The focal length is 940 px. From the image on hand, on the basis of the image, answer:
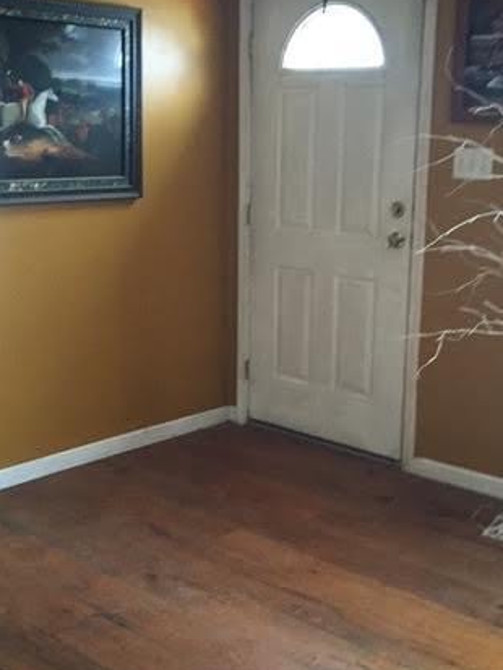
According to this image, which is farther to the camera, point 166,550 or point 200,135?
point 200,135

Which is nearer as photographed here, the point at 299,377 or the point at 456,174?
the point at 456,174

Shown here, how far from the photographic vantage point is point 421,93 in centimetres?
365

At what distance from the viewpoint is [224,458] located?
408cm

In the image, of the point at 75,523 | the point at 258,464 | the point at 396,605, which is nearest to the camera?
the point at 396,605

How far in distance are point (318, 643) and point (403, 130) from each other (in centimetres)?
202

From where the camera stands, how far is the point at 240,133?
4.25 m

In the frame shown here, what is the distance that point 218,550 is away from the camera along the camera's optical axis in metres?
3.21

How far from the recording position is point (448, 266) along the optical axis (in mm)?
3678

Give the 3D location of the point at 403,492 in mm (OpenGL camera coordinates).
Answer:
(600, -623, -3737)

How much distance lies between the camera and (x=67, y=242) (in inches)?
148

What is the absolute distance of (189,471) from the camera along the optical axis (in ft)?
12.9

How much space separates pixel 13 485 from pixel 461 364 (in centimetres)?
183

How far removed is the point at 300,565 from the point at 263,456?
1018 mm

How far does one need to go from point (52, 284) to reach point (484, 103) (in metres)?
1.77

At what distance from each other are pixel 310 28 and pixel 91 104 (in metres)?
0.98

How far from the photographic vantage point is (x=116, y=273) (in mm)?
3955

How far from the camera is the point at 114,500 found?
11.8 ft

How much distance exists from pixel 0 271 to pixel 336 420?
1596 millimetres

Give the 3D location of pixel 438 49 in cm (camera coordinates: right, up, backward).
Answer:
(70, 107, -356)

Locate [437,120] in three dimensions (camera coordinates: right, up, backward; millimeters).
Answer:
(705, 813, -3620)

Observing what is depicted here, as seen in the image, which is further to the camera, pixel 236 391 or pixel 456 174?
pixel 236 391

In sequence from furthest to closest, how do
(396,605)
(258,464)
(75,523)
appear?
1. (258,464)
2. (75,523)
3. (396,605)
